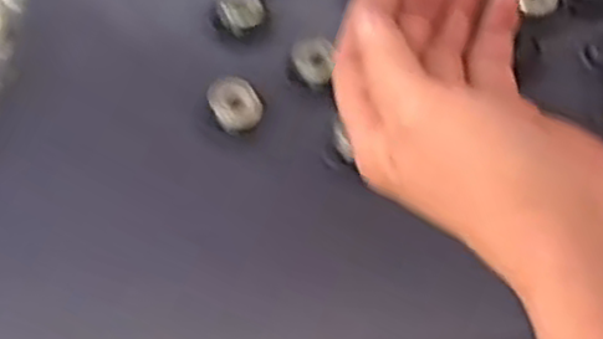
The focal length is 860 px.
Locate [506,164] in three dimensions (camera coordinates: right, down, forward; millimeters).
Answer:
(65, -2, 271)

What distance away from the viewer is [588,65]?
410 mm

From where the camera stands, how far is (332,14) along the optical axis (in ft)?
1.48

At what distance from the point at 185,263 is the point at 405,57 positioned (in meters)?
0.18

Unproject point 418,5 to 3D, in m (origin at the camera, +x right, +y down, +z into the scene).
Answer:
(0.047, -0.066, 0.341)

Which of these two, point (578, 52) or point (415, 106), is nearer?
point (415, 106)

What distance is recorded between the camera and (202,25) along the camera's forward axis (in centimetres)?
44.6

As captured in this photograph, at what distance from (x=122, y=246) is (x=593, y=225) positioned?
23.6cm

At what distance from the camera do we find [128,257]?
42.6cm

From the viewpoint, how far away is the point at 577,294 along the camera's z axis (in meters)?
0.26

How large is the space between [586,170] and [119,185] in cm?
22.6

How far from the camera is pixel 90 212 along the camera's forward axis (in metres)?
0.42

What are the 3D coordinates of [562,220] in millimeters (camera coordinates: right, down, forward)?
(82, 16, 270)

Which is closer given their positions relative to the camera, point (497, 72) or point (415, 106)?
point (415, 106)

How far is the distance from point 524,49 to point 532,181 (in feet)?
0.54

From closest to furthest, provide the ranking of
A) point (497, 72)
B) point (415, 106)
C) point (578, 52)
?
point (415, 106) < point (497, 72) < point (578, 52)

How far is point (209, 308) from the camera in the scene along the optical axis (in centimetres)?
42.8

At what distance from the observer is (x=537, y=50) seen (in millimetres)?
423

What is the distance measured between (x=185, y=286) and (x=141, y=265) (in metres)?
0.02

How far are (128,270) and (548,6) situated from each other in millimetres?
248

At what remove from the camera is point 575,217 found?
0.895ft

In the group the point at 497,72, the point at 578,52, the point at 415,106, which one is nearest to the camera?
the point at 415,106
